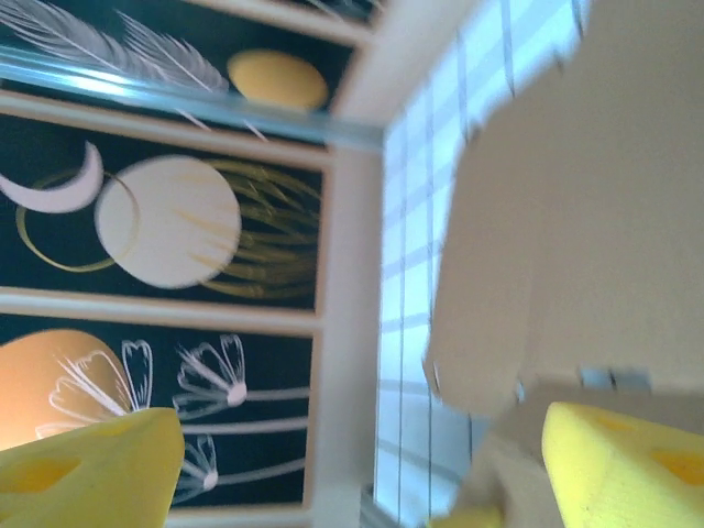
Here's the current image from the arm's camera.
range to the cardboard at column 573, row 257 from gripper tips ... 13.6 inches.
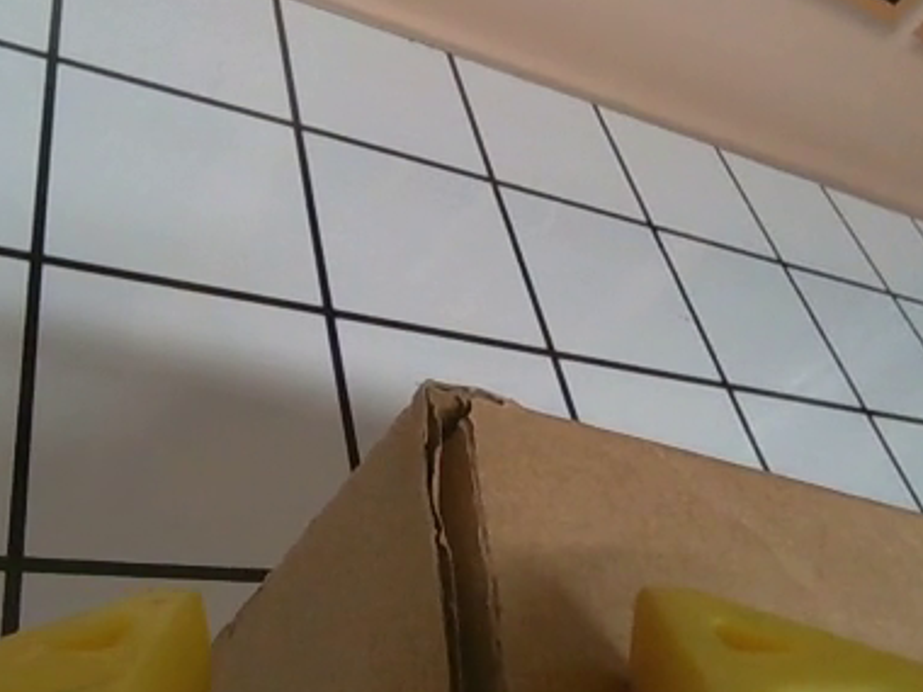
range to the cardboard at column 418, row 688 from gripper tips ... 0.2 inches.
